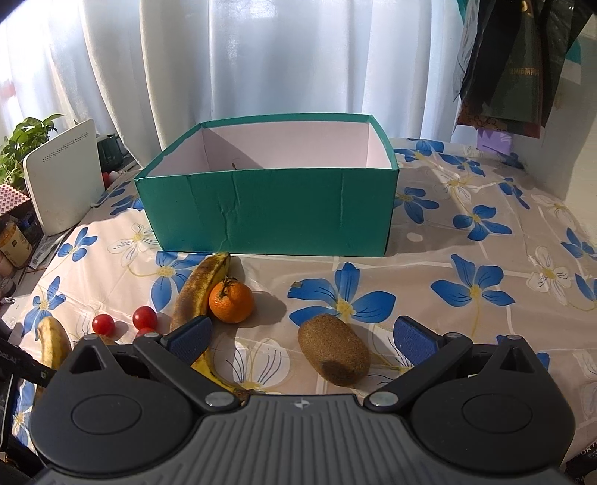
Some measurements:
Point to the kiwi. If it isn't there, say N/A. (334, 354)
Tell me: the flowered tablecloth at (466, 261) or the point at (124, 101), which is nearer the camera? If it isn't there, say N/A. The flowered tablecloth at (466, 261)
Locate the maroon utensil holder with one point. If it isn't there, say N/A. N/A
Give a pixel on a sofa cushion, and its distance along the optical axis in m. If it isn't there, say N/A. N/A
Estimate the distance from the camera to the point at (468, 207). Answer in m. Approx. 0.382 metres
